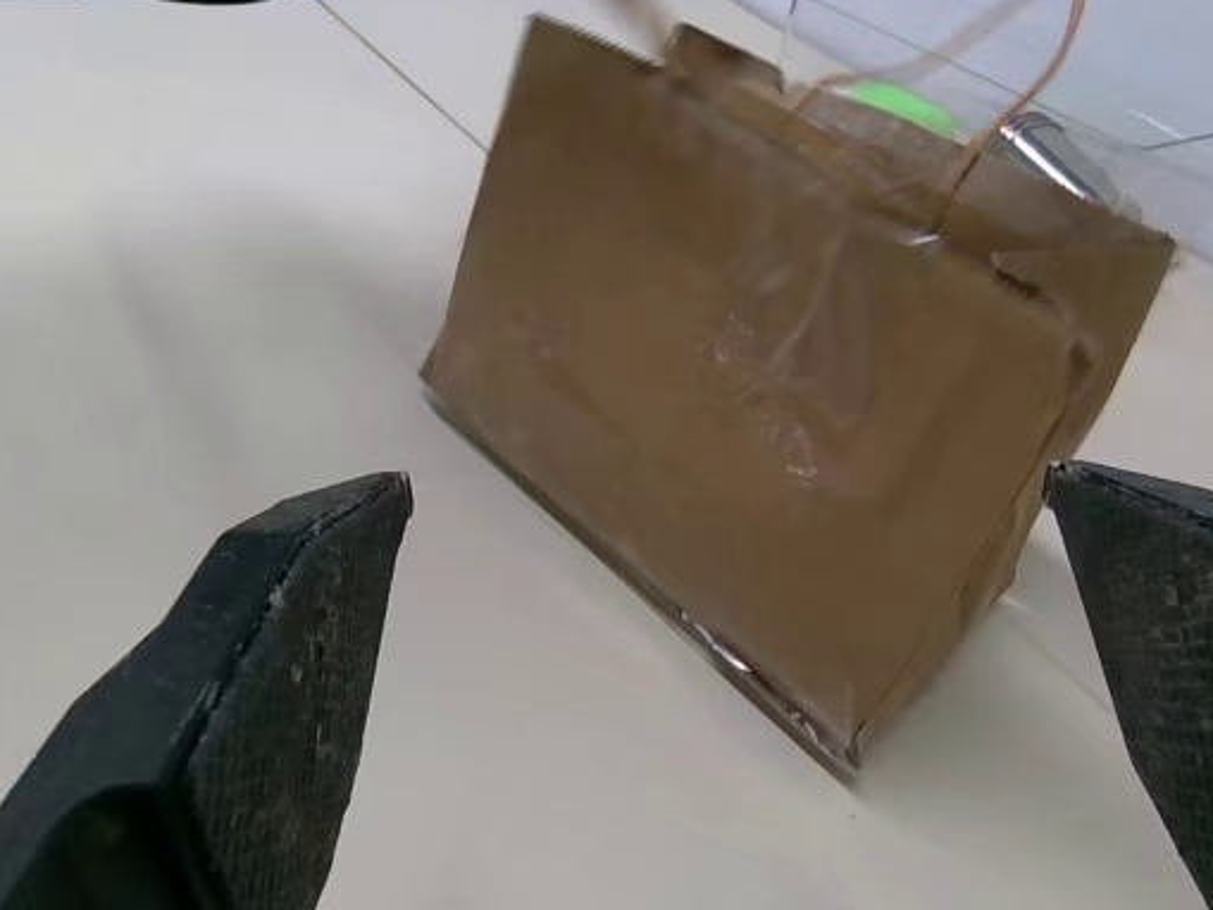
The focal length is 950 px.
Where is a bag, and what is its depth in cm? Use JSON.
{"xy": [792, 389], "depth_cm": 24.7}
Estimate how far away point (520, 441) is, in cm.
31.6
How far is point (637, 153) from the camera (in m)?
0.26
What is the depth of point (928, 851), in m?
0.24
